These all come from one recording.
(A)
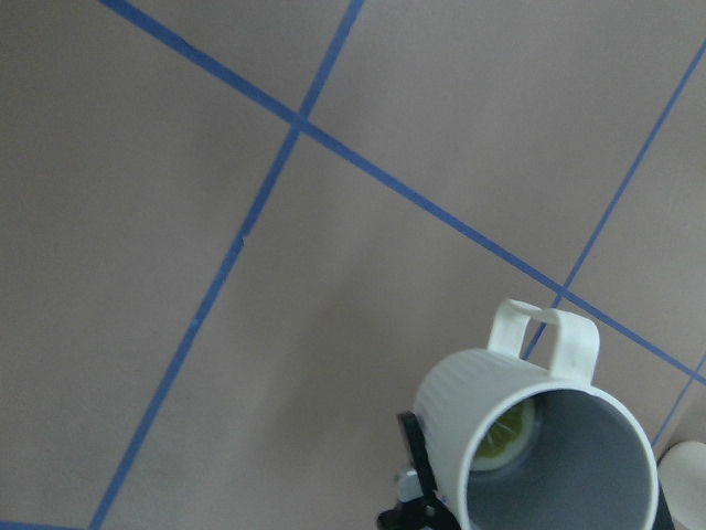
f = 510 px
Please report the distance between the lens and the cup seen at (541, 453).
285 mm.
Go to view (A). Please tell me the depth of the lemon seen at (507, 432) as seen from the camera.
294 mm.
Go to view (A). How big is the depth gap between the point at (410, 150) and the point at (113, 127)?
112 mm.
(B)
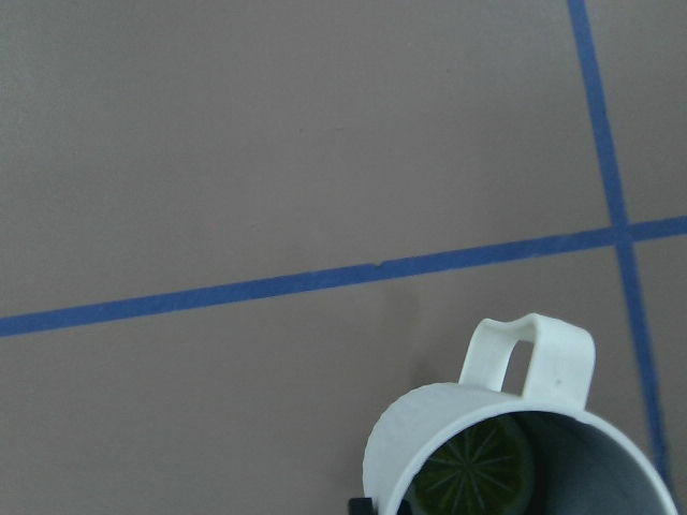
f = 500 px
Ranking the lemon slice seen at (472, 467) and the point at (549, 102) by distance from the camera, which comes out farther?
The point at (549, 102).
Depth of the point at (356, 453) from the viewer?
260 mm.
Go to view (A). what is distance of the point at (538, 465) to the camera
283 mm.
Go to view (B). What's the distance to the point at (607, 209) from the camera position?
274 mm.
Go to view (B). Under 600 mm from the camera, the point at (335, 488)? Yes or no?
Yes.
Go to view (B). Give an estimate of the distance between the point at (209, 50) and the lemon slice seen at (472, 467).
249 mm.
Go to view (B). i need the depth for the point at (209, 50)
278 mm.
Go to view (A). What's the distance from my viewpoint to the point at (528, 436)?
293 mm.
